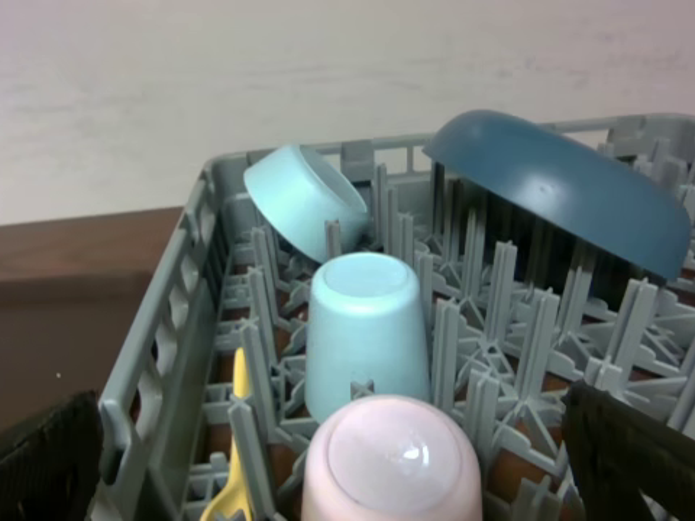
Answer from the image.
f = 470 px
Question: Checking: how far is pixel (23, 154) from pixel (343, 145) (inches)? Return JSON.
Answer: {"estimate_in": 15.7}

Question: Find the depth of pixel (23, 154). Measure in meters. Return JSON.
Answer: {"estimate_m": 0.550}

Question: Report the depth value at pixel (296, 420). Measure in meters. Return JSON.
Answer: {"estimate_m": 0.283}

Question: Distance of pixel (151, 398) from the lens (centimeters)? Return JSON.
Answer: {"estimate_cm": 23.2}

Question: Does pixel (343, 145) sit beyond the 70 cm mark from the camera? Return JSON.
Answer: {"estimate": false}

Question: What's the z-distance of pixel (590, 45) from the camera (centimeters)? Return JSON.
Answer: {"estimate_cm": 58.9}

